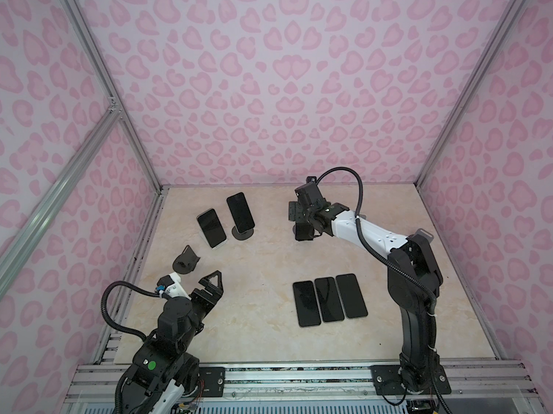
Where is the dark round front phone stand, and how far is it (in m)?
(185, 263), 0.922 m
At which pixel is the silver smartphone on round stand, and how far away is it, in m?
(241, 213), 0.987 m
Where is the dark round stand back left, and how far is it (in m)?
(241, 236), 1.050 m
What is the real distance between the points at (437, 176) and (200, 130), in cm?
99.5
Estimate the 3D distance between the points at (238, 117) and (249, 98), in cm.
8.3
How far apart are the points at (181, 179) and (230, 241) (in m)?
0.405
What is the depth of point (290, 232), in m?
1.071
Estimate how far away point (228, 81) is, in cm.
91.6
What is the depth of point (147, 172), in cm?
116.9
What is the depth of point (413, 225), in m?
1.093
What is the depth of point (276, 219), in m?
1.111
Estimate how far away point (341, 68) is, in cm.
89.4
